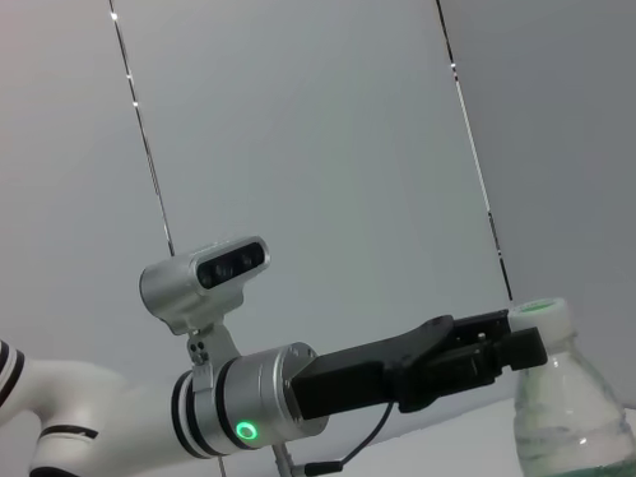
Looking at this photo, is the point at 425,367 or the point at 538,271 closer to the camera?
the point at 425,367

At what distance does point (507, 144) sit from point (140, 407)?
562 millimetres

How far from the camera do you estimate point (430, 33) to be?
0.973 m

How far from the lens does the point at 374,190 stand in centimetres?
94.6

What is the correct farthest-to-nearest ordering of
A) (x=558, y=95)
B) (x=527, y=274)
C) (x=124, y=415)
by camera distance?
1. (x=527, y=274)
2. (x=558, y=95)
3. (x=124, y=415)

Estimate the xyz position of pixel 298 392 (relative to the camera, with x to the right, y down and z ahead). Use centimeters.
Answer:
(-1.2, 9.4, 47.7)

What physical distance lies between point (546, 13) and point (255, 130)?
13.80 inches

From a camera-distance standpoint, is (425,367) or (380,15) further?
(380,15)

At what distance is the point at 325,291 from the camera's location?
927 mm

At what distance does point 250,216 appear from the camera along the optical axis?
2.980ft

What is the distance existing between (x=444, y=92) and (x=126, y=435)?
62.2 cm

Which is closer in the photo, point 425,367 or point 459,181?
point 425,367

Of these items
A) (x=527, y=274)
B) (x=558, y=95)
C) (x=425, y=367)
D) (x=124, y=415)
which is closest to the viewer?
(x=425, y=367)

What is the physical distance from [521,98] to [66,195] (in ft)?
1.697

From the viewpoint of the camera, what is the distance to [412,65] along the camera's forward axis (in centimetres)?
96.5

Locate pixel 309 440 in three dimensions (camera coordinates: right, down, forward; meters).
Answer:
(-0.010, 0.238, 0.921)

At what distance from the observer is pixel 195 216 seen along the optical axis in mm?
893

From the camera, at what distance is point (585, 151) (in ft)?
2.574

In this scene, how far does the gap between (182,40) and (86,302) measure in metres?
0.317

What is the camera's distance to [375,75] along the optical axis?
3.122 feet

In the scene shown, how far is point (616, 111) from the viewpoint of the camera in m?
0.732

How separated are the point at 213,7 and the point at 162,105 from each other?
13.2 cm

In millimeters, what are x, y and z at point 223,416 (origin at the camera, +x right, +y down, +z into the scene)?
(-59, 112, 494)
